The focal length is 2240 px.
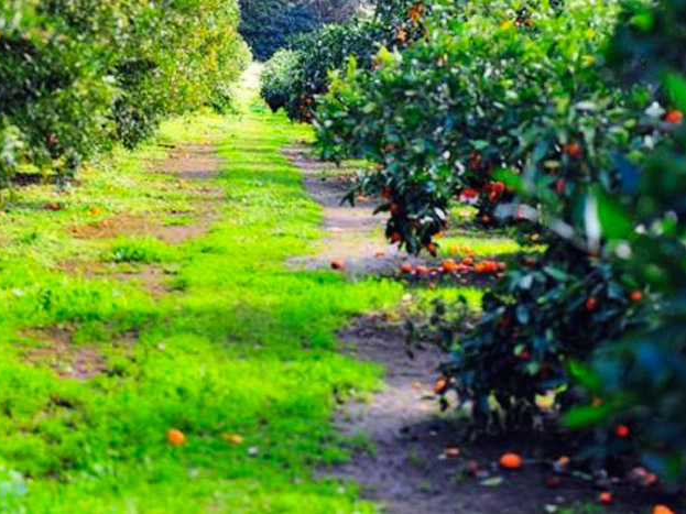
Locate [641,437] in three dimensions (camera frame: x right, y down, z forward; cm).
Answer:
(146, 88, 1094)

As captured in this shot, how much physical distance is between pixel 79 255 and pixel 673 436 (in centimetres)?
2191

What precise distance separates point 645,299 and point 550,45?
691 centimetres

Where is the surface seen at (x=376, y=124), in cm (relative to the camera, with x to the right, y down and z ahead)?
(29, -114, 1937)

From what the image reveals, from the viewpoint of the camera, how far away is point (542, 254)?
44.9 feet

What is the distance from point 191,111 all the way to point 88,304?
39.3 metres

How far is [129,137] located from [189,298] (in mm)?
18331

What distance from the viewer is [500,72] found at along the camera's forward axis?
18930 millimetres

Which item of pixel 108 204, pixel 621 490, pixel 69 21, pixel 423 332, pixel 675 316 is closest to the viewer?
pixel 675 316

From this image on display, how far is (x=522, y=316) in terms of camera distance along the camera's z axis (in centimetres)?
1270

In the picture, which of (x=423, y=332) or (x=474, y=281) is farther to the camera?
(x=474, y=281)

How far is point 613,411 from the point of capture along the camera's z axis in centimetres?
470

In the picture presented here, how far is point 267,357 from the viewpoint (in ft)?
56.9

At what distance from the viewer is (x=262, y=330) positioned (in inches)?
743

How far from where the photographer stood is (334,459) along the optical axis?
1303cm

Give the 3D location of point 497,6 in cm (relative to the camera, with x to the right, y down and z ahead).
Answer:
(163, -266, 2372)

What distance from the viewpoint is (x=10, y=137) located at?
45.9 ft

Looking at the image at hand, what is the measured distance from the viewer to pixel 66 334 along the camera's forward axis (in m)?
18.7

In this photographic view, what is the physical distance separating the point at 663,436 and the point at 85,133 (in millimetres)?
16153

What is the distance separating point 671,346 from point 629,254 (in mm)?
1145

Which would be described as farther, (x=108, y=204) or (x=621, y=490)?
(x=108, y=204)

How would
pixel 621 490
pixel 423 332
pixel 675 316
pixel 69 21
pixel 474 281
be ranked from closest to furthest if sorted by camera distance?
pixel 675 316, pixel 621 490, pixel 423 332, pixel 69 21, pixel 474 281
